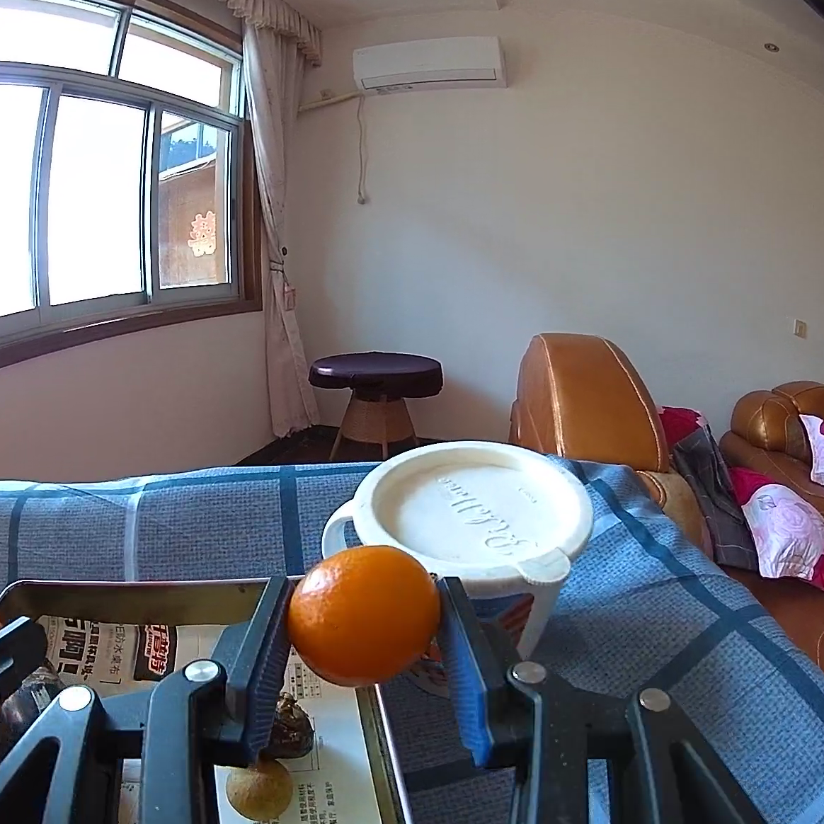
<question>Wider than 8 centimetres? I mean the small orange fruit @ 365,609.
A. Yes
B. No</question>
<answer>B</answer>
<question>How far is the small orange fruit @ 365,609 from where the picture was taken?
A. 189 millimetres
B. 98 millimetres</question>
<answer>B</answer>
